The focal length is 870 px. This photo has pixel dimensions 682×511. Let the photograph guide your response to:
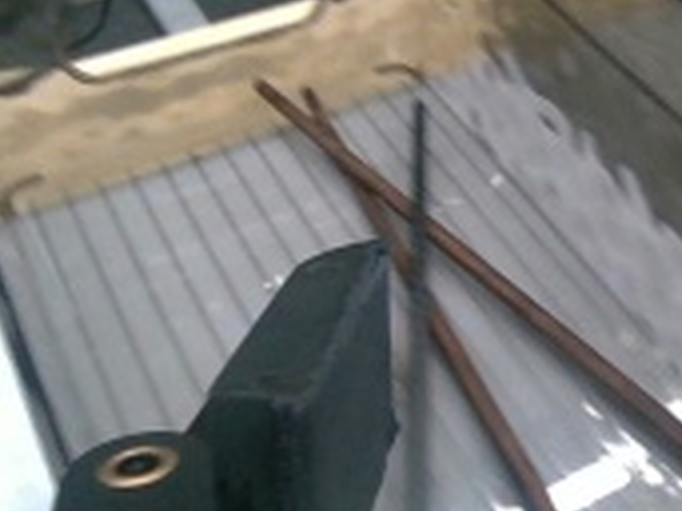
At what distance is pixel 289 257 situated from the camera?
0.911ft

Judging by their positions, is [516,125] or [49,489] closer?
[49,489]

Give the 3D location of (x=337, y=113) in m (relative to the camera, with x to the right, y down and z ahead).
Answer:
(0.000, -0.051, 0.319)

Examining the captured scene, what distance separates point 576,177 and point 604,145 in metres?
0.021

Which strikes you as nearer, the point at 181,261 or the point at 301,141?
the point at 181,261

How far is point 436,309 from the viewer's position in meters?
0.260

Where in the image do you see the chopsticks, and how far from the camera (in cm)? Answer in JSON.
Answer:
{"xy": [580, 353], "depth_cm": 24.3}

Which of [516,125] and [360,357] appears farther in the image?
[516,125]

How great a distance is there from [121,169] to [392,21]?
10.6 cm

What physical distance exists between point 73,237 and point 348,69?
11.0cm

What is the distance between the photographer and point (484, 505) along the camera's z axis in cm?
22.0

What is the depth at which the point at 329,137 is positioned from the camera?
0.306 metres

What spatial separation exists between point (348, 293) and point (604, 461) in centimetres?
16.0

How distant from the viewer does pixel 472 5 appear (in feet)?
0.909

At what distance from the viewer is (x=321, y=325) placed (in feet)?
0.275

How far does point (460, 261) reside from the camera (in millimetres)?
269

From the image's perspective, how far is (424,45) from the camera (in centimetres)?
31.9

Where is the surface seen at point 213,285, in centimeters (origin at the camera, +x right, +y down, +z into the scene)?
(-3.6, 0.9, 27.2)
